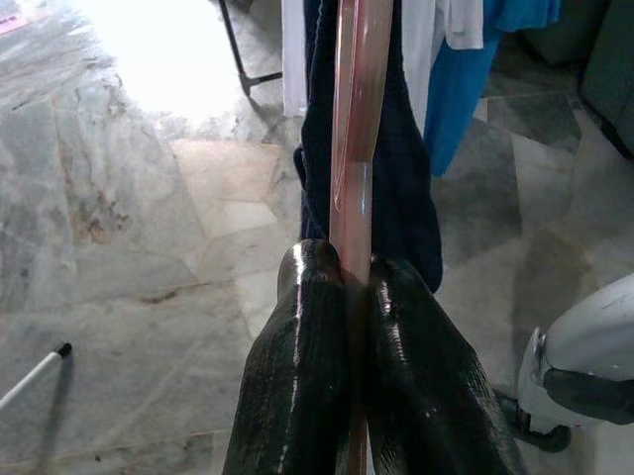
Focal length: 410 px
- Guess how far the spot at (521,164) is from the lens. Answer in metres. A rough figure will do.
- 1.07 m
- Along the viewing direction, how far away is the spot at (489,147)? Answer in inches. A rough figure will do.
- 44 in
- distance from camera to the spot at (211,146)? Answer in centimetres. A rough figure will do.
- 120 cm
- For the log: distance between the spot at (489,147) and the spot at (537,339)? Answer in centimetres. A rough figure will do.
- 76 cm
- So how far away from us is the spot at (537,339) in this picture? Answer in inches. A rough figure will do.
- 19 in
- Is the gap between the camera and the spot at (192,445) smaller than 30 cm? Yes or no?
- No
